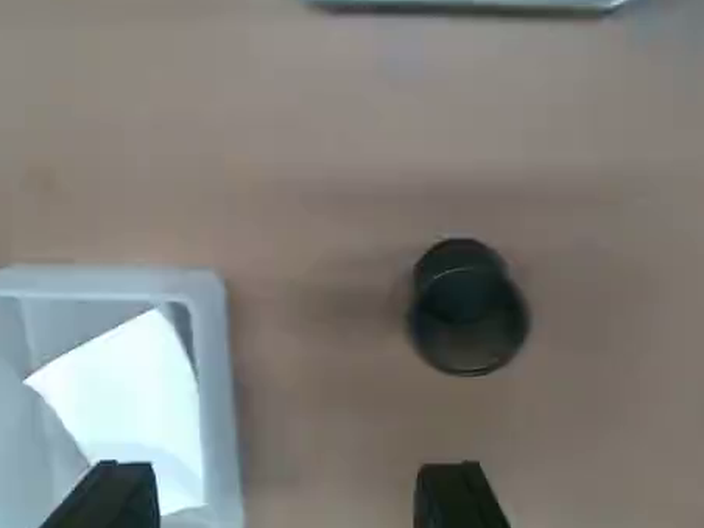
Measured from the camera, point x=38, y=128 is 544 millimeters away.
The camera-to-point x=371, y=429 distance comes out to 599 millimeters.
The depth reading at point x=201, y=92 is 520 millimeters.
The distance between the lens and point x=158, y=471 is 637 millimeters.
